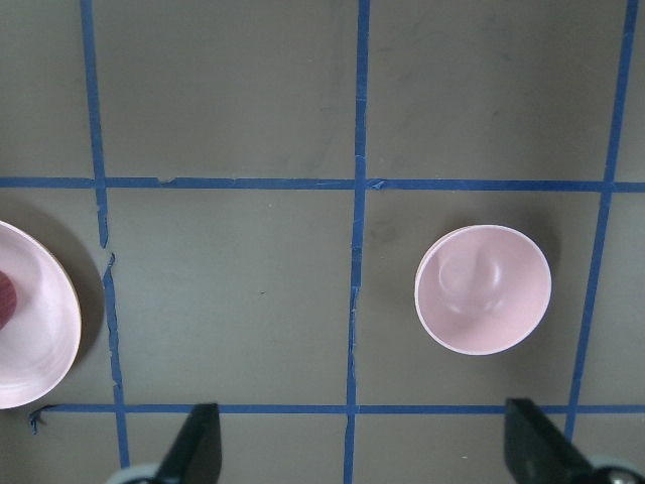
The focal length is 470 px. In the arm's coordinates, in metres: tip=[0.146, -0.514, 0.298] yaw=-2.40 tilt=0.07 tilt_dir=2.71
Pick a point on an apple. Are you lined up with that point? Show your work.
Apple: at (7, 291)
Where the gripper would land: (331, 253)
Gap right in the picture ≈ -0.302 m
Gap up in the picture ≈ -0.023 m
Picture right, in the arm's axes = (cos(yaw), sin(yaw)) = (cos(-2.40), sin(-2.40)) = (-0.737, -0.675)
Picture up, in the arm's axes = (-sin(yaw), cos(yaw)) = (0.675, -0.737)
Move = gap right × picture right + gap up × picture up = -0.302 × (-0.737, -0.675) + (-0.023) × (0.675, -0.737) = (0.207, 0.221) m
New position = tip + move = (0.146, -0.514) + (0.207, 0.221) = (0.353, -0.293) m
Length of the move = √(0.207² + 0.221²) = 0.303 m
Lined up (within 0.02 m)? 0.303 ≥ 0.02, so no
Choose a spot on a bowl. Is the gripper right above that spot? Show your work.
Bowl: at (41, 335)
Where the gripper would land: (331, 253)
Gap right in the picture ≈ -0.289 m
Gap up in the picture ≈ -0.074 m
Picture right, in the arm's axes = (cos(yaw), sin(yaw)) = (cos(-2.40), sin(-2.40)) = (-0.737, -0.675)
Picture up, in the arm's axes = (-sin(yaw), cos(yaw)) = (0.675, -0.737)
Move = gap right × picture right + gap up × picture up = -0.289 × (-0.737, -0.675) + (-0.074) × (0.675, -0.737) = (0.163, 0.250) m
New position = tip + move = (0.146, -0.514) + (0.163, 0.250) = (0.309, -0.264) m
Length of the move = √(0.163² + 0.250²) = 0.298 m
Lined up (within 0.02 m)? 0.298 ≥ 0.02, so no
